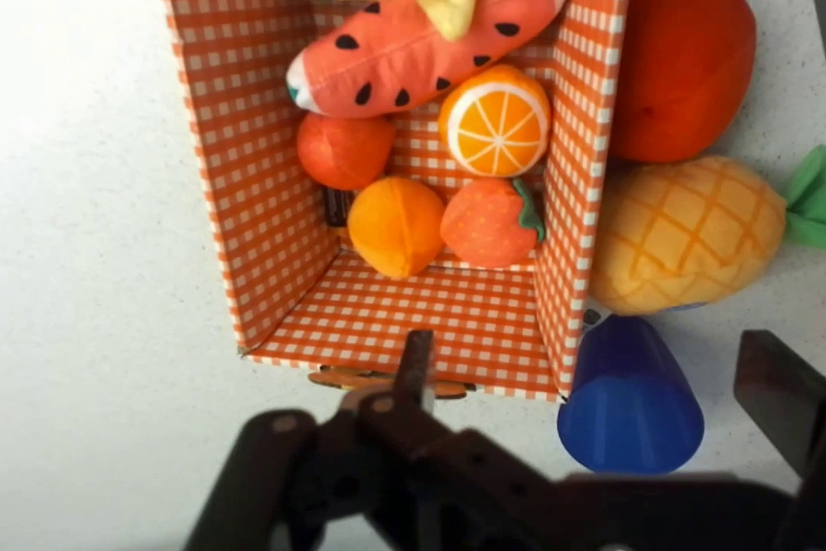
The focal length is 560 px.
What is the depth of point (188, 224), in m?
0.391
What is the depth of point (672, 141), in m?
0.259
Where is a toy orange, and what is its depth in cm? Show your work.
Position in the image: (494, 117)
Edges: (452, 154), (545, 94)
Apparent span = √((545 - 452)² + (154 - 94)²) = 111 px
Real span ≈ 5.5 cm
Distance from the camera = focal length · real span / apparent span = 560 · 5.5 / 111 = 27.7 cm
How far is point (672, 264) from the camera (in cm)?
24.8
